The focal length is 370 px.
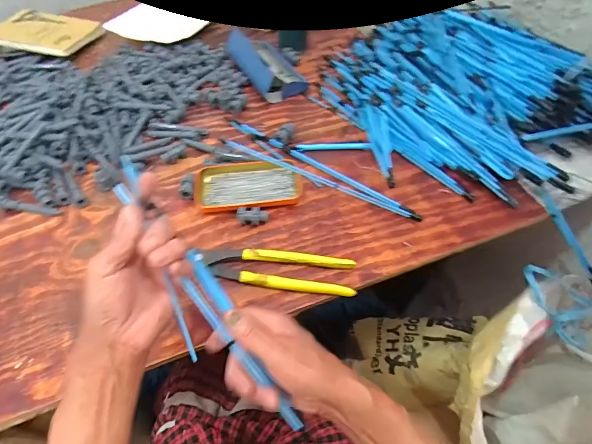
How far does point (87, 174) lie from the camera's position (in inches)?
21.15

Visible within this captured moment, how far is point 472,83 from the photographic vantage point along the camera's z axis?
1.907ft

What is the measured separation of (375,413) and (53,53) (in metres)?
0.897

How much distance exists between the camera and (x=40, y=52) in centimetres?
74.8

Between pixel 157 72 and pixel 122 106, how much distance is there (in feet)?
0.364

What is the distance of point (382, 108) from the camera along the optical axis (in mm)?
595

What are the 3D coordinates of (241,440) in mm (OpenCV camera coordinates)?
(-81, 318, 526)

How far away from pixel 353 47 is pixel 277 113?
0.609 ft

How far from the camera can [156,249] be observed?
287 millimetres

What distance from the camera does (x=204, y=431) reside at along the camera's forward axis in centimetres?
51.2

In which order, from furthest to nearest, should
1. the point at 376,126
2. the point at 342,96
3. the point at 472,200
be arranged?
the point at 342,96, the point at 376,126, the point at 472,200

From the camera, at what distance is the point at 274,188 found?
53.4 centimetres

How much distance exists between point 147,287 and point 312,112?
44.0 centimetres

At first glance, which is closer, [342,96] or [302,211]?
[302,211]

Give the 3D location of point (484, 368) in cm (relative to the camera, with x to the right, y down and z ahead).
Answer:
(23.1, 18.1, 47.7)

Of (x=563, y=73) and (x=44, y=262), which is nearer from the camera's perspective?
(x=44, y=262)

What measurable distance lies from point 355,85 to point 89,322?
1.773ft

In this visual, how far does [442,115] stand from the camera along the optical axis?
565mm

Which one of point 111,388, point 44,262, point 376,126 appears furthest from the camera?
point 376,126

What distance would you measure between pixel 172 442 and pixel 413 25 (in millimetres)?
806

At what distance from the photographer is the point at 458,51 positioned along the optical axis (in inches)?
24.71

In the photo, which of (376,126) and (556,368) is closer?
(376,126)

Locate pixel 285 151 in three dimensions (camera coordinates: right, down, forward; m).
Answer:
(-0.018, -0.112, 0.579)
